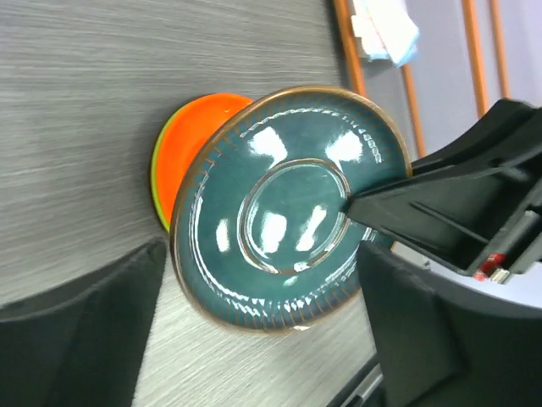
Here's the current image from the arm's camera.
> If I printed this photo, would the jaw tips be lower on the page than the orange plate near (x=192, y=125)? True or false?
true
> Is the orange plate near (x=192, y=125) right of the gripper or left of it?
left
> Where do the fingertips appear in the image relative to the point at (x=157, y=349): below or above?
above
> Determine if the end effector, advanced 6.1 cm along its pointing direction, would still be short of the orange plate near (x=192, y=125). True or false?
true
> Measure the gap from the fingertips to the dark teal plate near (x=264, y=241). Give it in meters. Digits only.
0.033
